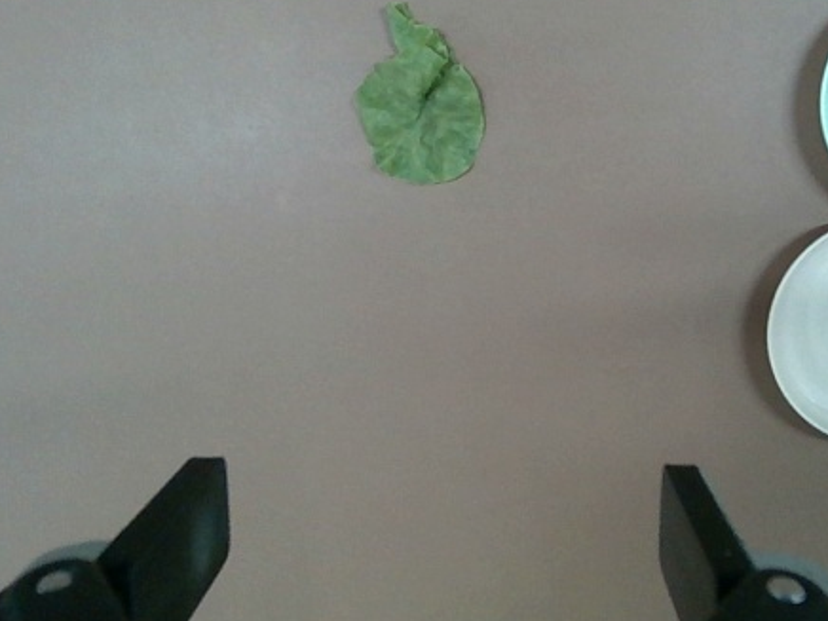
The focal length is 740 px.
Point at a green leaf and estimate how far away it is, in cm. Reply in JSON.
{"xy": [416, 101], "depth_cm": 60.8}
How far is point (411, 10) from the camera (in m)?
0.612
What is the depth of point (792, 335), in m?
0.632
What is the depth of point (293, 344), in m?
0.640
